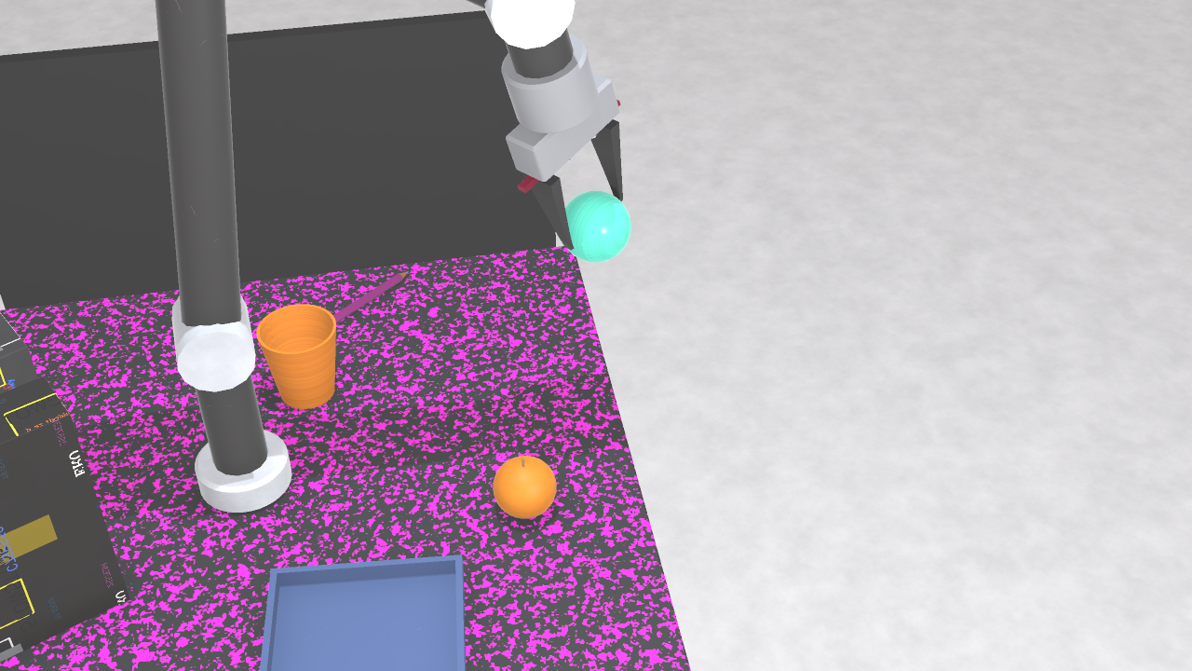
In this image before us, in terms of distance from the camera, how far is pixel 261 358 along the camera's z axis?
159.3cm

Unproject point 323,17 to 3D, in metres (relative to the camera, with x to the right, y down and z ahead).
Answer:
(-0.683, -0.798, 3.717)

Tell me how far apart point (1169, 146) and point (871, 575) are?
145.8cm

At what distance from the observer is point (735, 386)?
262.2 centimetres

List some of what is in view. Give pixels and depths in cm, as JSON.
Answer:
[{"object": "pencil", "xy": [369, 296], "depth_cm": 166.1}, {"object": "cup", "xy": [304, 368], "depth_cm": 148.5}]

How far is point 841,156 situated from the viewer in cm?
319.3

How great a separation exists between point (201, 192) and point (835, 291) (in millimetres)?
1798

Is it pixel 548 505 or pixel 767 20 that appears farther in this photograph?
pixel 767 20

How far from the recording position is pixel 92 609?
1315 mm

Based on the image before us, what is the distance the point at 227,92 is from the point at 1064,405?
1807 mm

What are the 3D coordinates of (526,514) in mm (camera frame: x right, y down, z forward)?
(-65, 167, 1383)

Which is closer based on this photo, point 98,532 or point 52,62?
point 98,532

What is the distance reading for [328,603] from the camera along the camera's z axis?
4.348 ft

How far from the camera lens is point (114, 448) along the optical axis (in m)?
1.488

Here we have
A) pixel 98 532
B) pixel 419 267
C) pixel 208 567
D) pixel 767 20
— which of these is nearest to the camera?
pixel 98 532

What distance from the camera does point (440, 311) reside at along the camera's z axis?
5.417ft

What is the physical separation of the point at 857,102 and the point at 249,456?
2.263 metres

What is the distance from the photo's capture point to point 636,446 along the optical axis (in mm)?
2506
